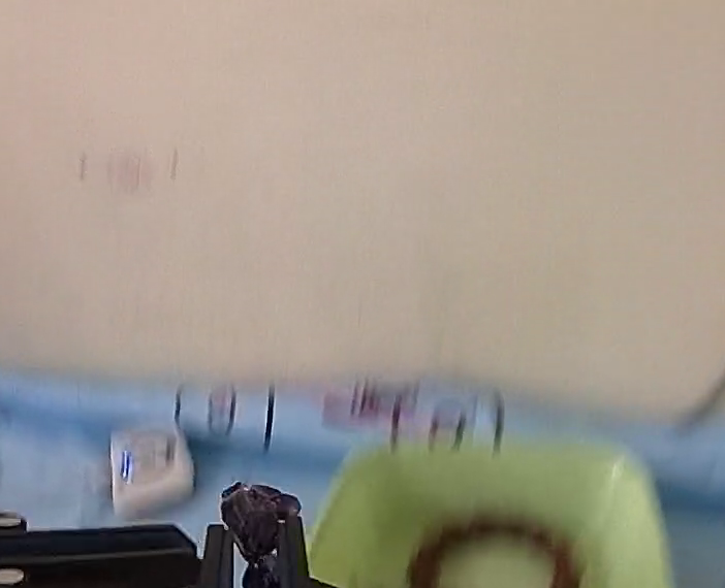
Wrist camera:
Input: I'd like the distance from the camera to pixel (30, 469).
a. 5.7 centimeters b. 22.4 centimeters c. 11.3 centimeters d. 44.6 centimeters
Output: d. 44.6 centimeters
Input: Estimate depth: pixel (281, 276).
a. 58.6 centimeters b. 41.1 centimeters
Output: b. 41.1 centimeters
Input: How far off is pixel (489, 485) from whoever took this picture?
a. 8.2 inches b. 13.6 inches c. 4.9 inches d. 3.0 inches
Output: b. 13.6 inches
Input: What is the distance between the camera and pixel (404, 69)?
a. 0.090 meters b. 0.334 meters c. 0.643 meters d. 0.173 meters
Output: b. 0.334 meters
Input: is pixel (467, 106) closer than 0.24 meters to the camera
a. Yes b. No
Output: b. No
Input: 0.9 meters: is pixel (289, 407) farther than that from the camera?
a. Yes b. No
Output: b. No
